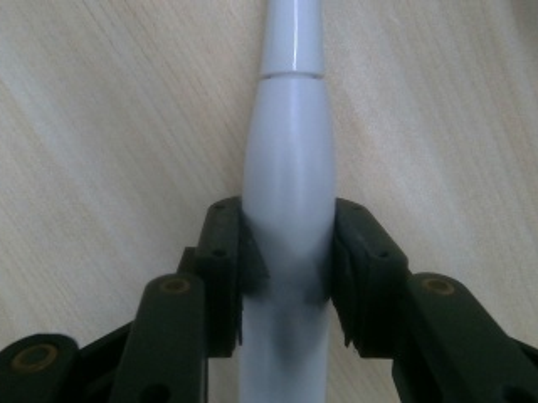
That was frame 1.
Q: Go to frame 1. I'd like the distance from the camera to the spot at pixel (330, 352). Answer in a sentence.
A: It's roughly 12.1 centimetres from the lens.
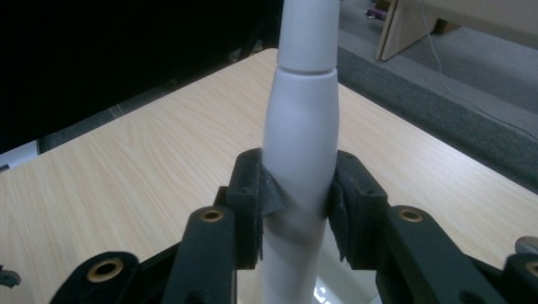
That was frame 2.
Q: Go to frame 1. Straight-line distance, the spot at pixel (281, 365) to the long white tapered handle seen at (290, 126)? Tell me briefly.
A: Around 5.4 centimetres, point to point.
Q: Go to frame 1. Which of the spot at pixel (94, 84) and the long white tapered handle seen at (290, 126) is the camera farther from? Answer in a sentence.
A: The spot at pixel (94, 84), it's more distant.
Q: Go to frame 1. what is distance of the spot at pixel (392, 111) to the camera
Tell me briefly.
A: Estimated at 10.7 centimetres.
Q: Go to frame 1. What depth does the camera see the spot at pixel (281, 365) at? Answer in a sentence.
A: The spot at pixel (281, 365) sits about 8.4 centimetres away.
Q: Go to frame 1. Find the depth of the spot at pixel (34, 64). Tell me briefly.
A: Close to 9.8 centimetres.
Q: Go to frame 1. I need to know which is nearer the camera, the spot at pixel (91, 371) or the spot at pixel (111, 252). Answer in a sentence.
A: I'd say the spot at pixel (91, 371).
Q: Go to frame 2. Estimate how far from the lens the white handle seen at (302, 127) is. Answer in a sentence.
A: Its depth is about 8.0 centimetres.
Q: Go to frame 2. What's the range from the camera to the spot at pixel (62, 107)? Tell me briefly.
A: Somewhere near 57.7 centimetres.
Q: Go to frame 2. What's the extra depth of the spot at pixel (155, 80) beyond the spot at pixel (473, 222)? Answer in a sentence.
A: It's 35.4 centimetres deeper.
